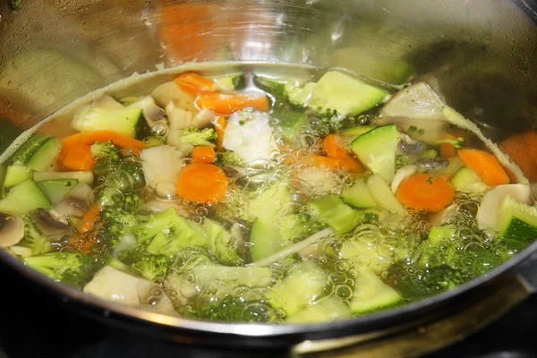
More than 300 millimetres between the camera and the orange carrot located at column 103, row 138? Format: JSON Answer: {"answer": true}
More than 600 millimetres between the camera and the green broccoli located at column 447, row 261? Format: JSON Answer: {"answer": false}
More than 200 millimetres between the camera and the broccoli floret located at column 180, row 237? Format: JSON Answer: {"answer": true}
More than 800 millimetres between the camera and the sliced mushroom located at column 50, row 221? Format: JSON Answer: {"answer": false}
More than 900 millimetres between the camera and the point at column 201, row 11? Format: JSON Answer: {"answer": false}
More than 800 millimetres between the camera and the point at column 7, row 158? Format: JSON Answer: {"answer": false}
